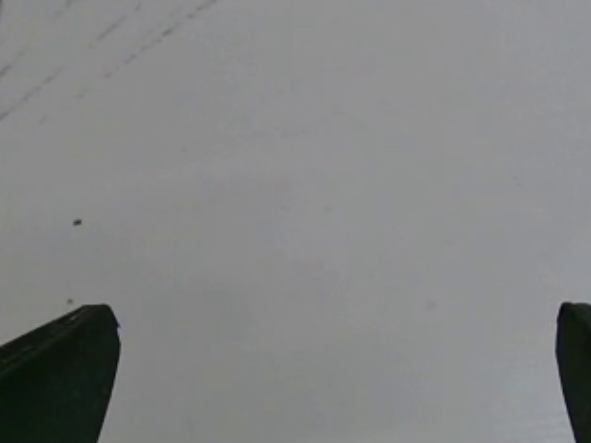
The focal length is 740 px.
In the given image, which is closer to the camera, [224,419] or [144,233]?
[224,419]

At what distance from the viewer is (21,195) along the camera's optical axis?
448 mm

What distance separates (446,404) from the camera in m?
0.339

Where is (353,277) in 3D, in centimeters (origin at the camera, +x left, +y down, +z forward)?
(-3.0, 2.9, 37.9)

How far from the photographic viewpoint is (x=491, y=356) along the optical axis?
344 mm

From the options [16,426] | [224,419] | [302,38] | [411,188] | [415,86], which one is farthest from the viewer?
[302,38]

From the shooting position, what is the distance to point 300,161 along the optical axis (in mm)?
418

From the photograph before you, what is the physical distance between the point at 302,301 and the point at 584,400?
259mm

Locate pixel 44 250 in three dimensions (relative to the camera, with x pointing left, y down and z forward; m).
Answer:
(0.139, 0.017, 0.427)

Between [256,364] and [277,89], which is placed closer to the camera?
[256,364]

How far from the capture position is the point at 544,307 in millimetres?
350

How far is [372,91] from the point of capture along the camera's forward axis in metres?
0.429

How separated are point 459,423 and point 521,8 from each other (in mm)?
249

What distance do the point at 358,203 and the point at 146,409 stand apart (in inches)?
5.95

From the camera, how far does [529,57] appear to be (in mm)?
417

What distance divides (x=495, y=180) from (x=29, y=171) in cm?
27.3

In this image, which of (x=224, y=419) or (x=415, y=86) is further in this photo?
(x=415, y=86)

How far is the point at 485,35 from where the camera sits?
43.0 centimetres

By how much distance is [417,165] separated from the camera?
1.315 ft

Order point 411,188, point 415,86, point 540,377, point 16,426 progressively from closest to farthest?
point 16,426 < point 540,377 < point 411,188 < point 415,86

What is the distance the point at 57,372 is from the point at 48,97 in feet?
1.273

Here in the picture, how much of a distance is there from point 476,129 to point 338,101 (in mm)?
82

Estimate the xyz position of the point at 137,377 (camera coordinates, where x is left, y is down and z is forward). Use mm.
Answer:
(79, 79, 380)
